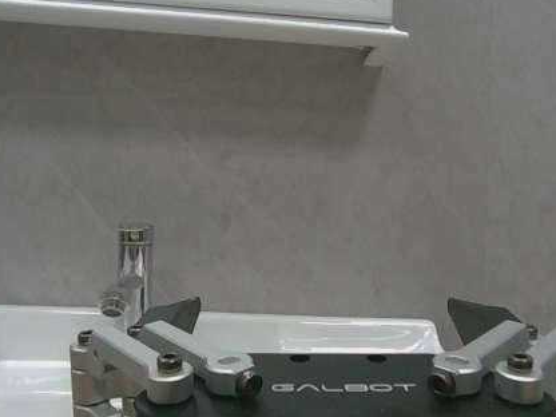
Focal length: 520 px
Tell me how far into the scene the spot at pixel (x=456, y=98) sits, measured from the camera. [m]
0.750 m.
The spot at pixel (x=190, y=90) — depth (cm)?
73.1 cm.
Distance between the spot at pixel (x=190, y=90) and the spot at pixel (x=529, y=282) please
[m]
0.570 m.
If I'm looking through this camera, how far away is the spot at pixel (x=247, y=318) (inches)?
28.4 in.
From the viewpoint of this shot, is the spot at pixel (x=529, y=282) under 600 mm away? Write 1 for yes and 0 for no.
0
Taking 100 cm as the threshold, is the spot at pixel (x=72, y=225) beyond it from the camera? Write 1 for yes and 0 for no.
0
